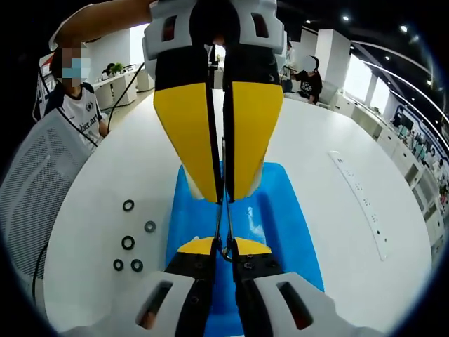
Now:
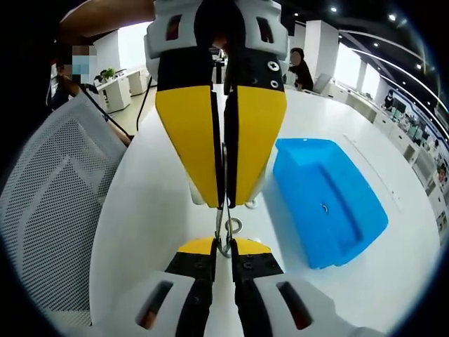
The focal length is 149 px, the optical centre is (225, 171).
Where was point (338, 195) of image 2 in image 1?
[272, 239]
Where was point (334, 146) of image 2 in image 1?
[280, 172]
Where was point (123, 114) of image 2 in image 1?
[126, 109]
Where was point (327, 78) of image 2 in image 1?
[335, 89]
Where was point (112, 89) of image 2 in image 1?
[119, 84]
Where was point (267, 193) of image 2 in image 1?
hidden
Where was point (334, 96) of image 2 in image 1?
[341, 107]
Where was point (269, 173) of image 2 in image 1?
hidden
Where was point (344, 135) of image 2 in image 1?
[327, 151]
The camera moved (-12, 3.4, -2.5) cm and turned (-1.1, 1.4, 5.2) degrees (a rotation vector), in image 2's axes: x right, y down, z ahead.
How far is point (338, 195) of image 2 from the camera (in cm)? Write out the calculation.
Match in image 1: (272, 239)
Lens distortion: too large to triangulate
Depth by eye ≈ 18.2 cm
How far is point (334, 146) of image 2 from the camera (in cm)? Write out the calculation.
Match in image 1: (280, 172)
Lens distortion: too large to triangulate
Depth by eye ≈ 19.5 cm
